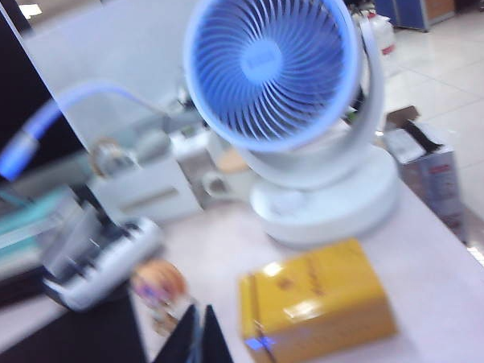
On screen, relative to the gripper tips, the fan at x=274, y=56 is higher.
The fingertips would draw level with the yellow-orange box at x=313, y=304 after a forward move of 15.2 cm.
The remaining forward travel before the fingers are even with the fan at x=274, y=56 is 33.9 cm.
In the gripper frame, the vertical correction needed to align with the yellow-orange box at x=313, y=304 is 18.9 cm down.
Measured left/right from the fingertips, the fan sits 4.6 cm to the right.
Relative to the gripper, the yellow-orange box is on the right.
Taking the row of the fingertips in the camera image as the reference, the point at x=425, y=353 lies below it.
